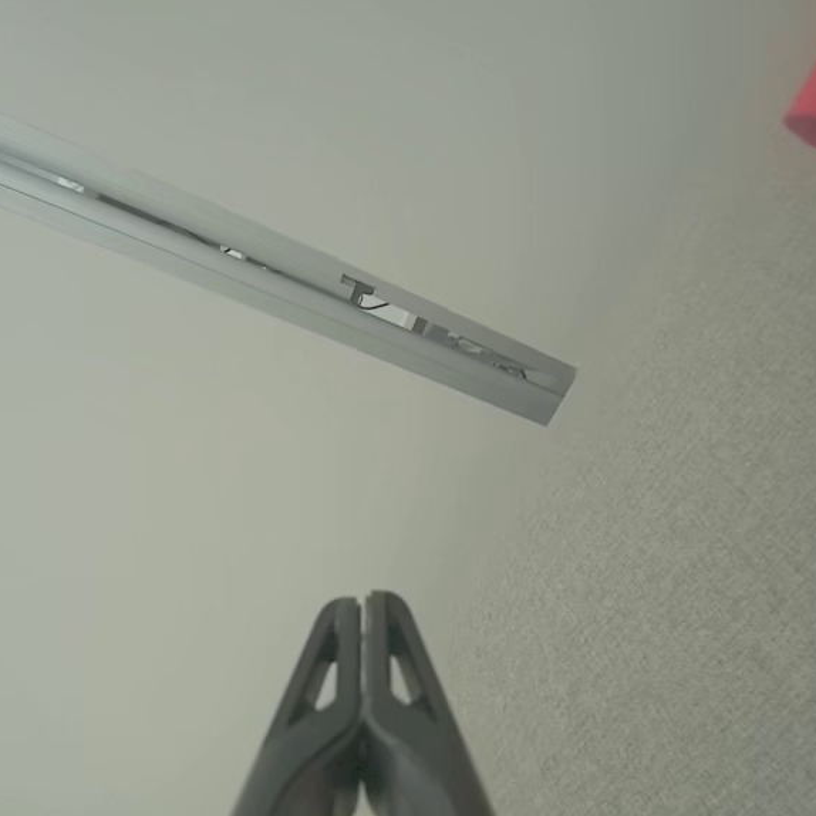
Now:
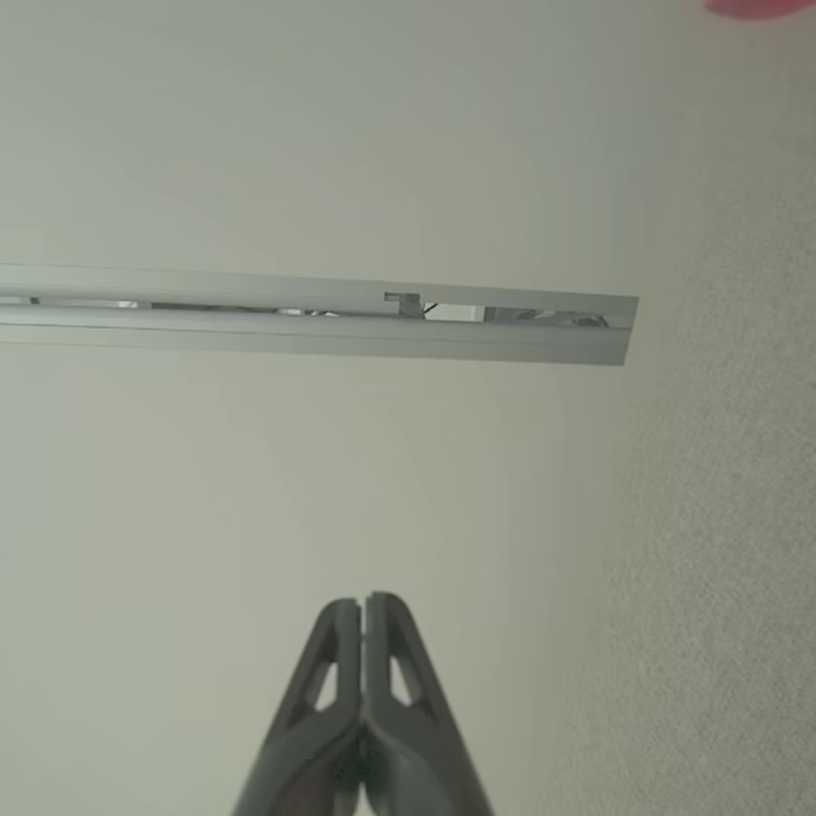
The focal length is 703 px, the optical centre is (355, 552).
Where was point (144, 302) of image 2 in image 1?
[89, 188]
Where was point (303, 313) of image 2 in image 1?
[246, 260]
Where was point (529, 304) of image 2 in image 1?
[465, 334]
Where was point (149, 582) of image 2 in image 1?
[2, 484]
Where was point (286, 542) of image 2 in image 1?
[163, 486]
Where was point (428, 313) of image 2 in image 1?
[374, 308]
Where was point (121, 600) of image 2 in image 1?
out of view
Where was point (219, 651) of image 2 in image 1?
[56, 577]
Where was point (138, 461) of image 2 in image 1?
[30, 353]
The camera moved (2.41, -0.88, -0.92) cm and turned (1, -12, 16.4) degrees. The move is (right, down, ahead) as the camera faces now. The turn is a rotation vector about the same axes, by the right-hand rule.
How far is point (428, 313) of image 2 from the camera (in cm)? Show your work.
In image 1: (374, 308)
Lens distortion: small
With the camera's turn undone = (374, 308) rotated by (-1, 12, -16.4) degrees = (452, 301)
Shift in x = 452 - 428 = 24 px
Pixels from centre = 452 - 355 = 97 px
Depth = (focal length · move right - pixels from centre · move ahead) / shift = (703 · 2.41 - 97 · (-0.92)) / 24 = (1694.23 - (-89.24)) / 24 = 1783.47 / 24 = 74.3 cm
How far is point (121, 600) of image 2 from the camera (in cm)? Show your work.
In image 1: out of view, so can't triangulate
Depth ≈ 92.9 cm
